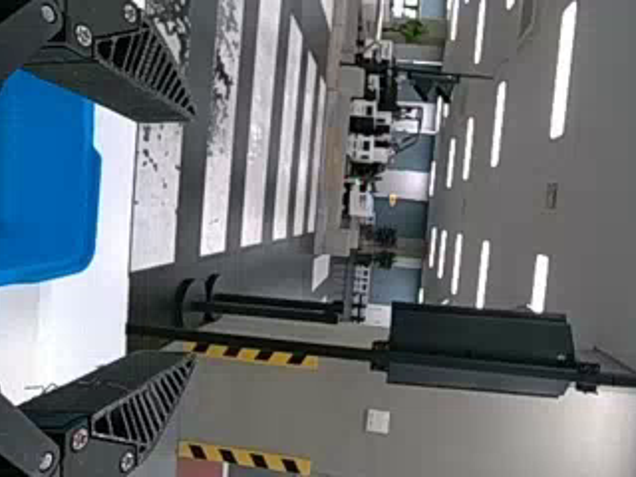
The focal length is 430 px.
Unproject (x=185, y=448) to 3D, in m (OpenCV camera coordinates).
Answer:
(-0.777, 1.244, 2.600)

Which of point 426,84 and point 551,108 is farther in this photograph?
point 426,84

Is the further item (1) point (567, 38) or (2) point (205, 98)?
(1) point (567, 38)

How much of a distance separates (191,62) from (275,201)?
81.00 inches

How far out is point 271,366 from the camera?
2.500 metres

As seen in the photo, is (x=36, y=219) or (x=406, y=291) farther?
(x=406, y=291)

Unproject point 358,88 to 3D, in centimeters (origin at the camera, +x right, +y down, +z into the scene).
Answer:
(66.6, -242.0, 687.9)

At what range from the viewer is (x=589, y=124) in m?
3.426

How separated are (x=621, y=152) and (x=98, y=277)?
11.191 feet

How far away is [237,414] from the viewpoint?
254.1 centimetres

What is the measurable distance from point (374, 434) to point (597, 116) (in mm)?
2980

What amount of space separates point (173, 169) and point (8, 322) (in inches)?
76.65

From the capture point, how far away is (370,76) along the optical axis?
362.17 inches

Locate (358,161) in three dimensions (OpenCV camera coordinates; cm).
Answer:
(95.6, -176.8, 989.3)

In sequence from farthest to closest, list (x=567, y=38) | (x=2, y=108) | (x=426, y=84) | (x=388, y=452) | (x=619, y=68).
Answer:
(x=426, y=84)
(x=567, y=38)
(x=619, y=68)
(x=388, y=452)
(x=2, y=108)

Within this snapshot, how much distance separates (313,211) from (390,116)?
15.935 feet

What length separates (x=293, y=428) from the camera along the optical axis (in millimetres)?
2487

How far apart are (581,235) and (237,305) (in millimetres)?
2779

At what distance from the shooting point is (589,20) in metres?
3.576

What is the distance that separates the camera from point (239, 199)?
10.790 ft

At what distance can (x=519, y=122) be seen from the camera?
5395mm

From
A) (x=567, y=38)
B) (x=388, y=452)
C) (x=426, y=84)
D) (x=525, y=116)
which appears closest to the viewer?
(x=388, y=452)

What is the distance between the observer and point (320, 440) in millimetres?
2461
